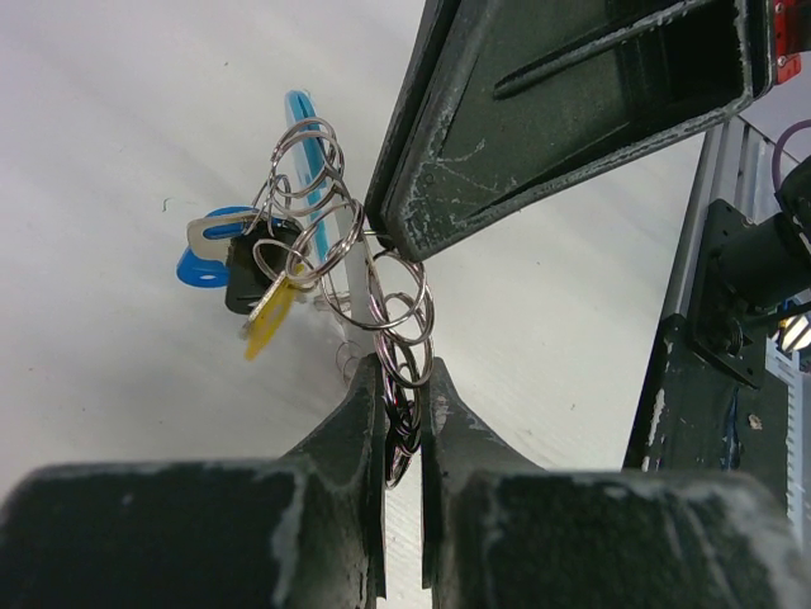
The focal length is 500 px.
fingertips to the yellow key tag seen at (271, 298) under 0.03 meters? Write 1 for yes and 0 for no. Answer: 0
